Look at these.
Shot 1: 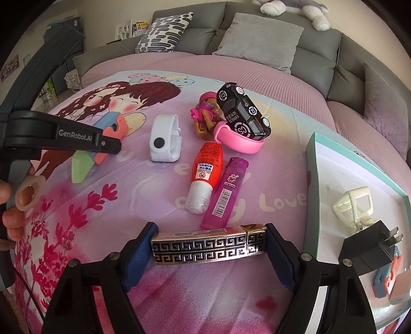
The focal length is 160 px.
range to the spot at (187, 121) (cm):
20.3
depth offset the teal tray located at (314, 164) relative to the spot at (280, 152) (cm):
-4.4
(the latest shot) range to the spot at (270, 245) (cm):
9.4
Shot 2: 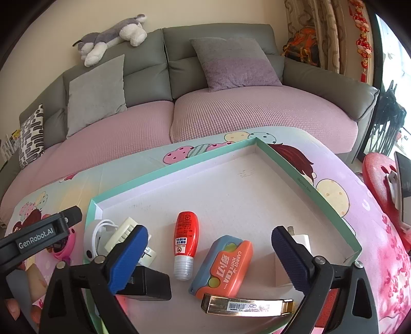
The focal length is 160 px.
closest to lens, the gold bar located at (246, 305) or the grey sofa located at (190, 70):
gold bar
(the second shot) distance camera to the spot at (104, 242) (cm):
15.7
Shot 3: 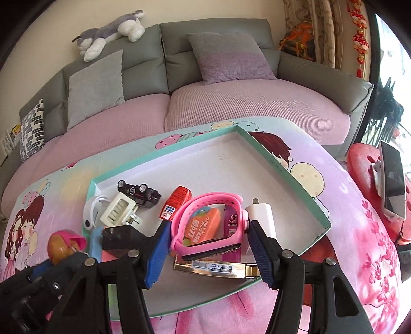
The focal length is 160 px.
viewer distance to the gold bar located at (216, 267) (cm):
12.1
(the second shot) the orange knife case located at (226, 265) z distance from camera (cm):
12.6
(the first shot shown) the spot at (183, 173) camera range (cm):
15.4
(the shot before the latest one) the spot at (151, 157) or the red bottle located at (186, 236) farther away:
spot at (151, 157)
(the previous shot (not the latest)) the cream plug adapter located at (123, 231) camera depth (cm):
15.3
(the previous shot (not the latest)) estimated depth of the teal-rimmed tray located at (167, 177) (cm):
23.0
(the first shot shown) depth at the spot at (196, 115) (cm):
16.6
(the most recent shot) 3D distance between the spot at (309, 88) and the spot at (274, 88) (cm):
27.2
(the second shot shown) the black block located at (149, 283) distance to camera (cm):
10.1
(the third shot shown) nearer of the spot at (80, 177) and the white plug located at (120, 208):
white plug located at (120, 208)
